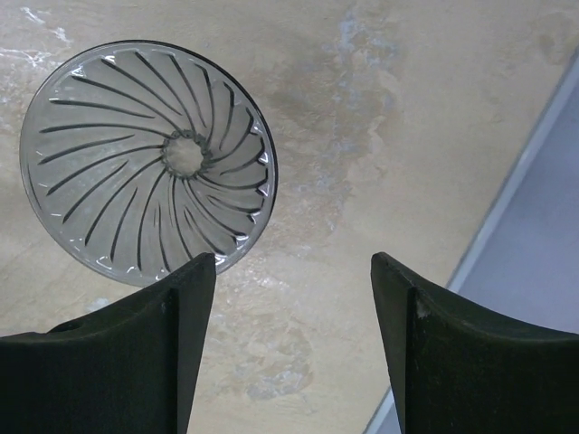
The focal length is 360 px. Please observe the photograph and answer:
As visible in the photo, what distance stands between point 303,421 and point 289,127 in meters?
0.249

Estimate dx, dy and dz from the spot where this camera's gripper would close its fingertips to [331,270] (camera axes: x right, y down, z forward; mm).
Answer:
(29, 22, 122)

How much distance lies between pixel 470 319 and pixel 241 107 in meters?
0.122

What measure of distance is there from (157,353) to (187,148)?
0.171 metres

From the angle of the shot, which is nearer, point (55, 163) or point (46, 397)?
point (46, 397)

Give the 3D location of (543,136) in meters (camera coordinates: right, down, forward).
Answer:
(0.188, -0.064, 0.266)

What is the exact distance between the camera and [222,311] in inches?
10.69

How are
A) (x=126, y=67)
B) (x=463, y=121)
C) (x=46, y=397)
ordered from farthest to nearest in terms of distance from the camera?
(x=463, y=121) > (x=126, y=67) > (x=46, y=397)

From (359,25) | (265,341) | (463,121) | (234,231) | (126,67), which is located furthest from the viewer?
(265,341)

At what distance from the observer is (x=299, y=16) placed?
0.726 feet

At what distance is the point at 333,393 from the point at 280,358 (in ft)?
0.197

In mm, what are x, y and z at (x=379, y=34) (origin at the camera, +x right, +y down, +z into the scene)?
(55, -122, 229)

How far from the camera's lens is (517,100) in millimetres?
252

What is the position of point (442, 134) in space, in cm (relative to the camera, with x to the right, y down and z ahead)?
(10.5, -6.2, 25.2)

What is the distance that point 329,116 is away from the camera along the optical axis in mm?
240

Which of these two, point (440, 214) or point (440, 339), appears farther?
point (440, 214)

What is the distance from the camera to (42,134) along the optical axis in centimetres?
15.0

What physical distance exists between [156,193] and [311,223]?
4.26 inches

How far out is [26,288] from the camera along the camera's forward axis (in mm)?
249

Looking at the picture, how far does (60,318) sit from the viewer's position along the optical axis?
25.8 centimetres

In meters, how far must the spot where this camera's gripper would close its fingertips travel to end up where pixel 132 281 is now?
0.080

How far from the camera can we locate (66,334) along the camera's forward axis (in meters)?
0.067

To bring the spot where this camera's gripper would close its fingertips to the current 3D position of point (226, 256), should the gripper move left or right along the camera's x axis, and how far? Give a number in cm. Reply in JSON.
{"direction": "left", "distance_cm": 3.3}

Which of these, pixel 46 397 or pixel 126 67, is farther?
pixel 126 67

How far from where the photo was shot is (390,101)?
9.53 inches

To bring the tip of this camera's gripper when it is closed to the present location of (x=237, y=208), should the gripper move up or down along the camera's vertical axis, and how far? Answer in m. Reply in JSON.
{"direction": "up", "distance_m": 0.023}

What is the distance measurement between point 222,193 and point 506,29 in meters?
0.220
